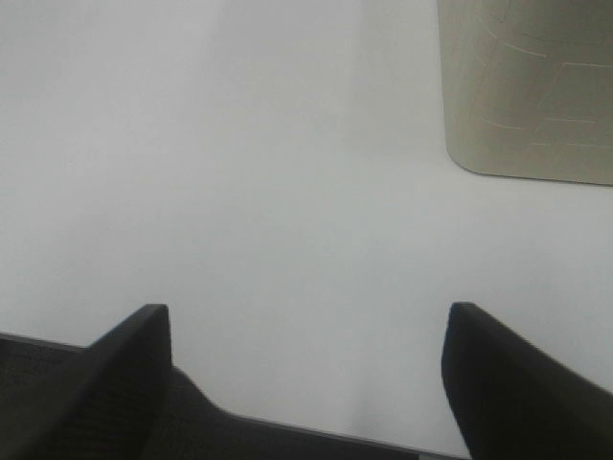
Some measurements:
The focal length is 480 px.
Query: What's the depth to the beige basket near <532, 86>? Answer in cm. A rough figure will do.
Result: 31 centimetres
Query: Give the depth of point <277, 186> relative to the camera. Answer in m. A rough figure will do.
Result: 0.40 metres
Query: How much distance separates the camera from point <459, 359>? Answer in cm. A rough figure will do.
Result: 11 centimetres
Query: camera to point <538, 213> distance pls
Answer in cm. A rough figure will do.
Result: 39 centimetres
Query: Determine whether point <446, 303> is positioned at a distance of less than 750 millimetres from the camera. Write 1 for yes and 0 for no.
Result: 1
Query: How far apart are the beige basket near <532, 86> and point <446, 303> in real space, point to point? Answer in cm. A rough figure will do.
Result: 16 centimetres
